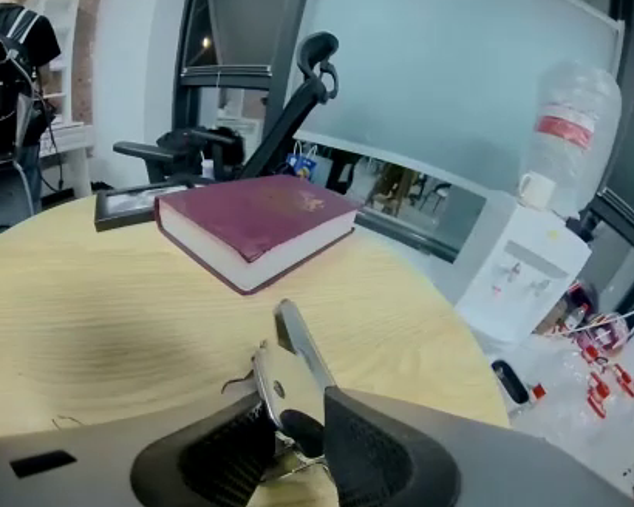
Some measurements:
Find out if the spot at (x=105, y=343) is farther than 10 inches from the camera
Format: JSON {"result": false}
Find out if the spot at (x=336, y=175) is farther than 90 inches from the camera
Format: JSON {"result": false}
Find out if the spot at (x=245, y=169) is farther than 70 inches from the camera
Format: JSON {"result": false}
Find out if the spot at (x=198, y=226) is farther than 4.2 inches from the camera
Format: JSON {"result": true}
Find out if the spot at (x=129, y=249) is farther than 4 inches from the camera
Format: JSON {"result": true}
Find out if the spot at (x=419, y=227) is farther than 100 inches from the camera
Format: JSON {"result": false}
